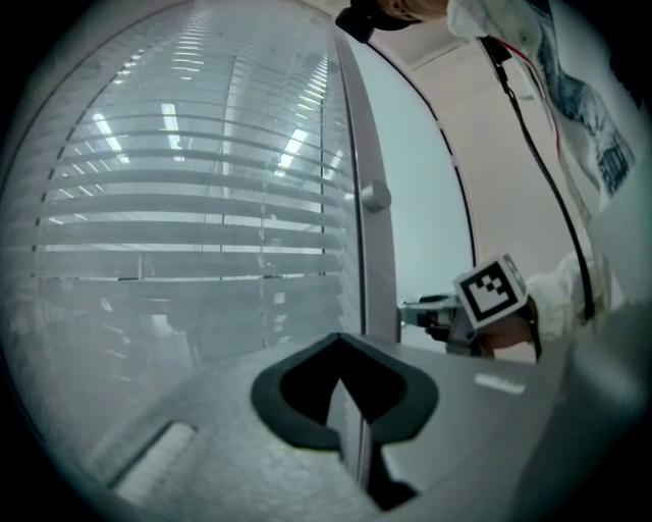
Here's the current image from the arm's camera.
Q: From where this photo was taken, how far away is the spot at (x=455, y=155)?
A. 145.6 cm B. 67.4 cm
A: B
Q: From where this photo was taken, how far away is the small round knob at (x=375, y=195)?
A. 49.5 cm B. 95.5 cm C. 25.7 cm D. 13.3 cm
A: D
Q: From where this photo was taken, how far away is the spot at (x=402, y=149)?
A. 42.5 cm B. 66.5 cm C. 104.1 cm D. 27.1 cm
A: B
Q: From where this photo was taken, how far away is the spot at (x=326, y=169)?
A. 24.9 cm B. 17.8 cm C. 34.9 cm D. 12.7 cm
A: D
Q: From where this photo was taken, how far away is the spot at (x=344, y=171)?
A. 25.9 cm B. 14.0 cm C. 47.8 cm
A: B
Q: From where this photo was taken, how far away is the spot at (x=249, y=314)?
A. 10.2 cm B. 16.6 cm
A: A
